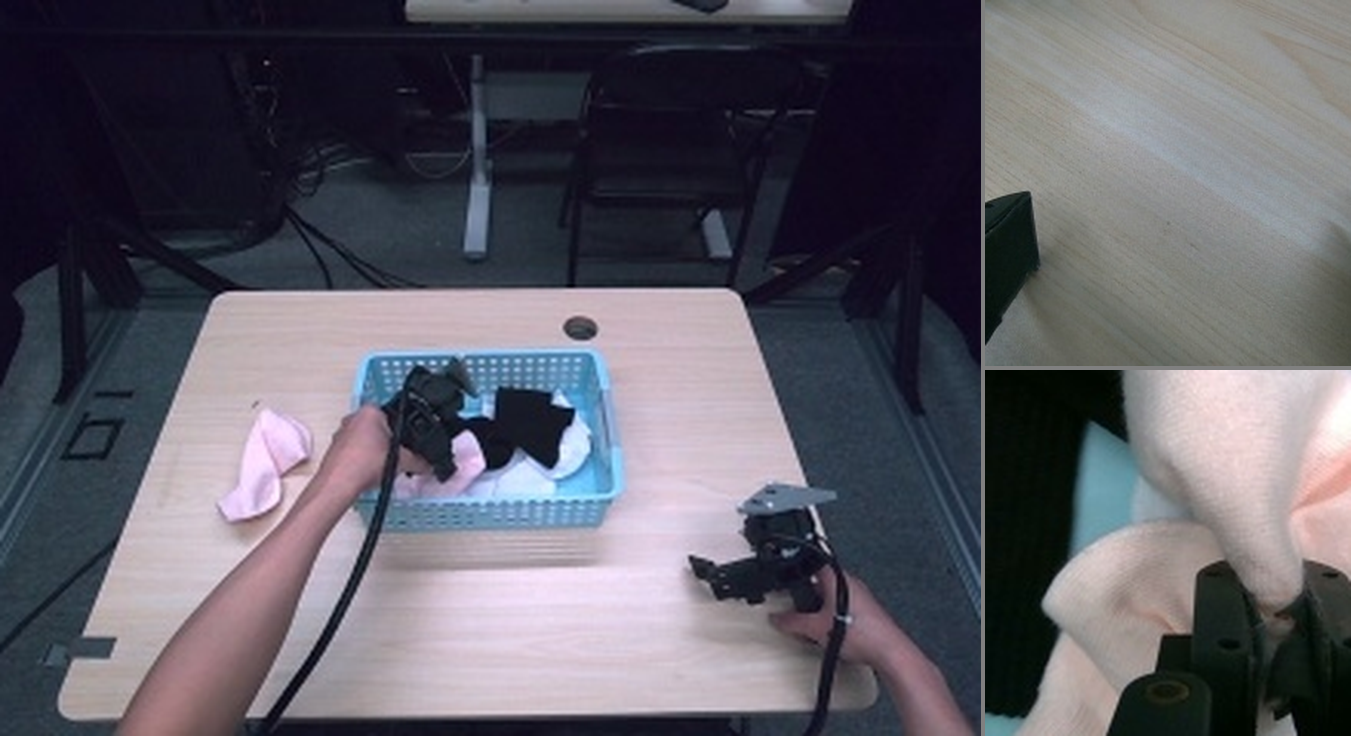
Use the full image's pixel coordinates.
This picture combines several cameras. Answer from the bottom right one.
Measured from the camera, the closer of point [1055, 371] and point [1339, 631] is point [1339, 631].
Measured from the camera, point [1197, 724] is 2.5 inches away.
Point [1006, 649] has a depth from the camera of 5.3 inches.
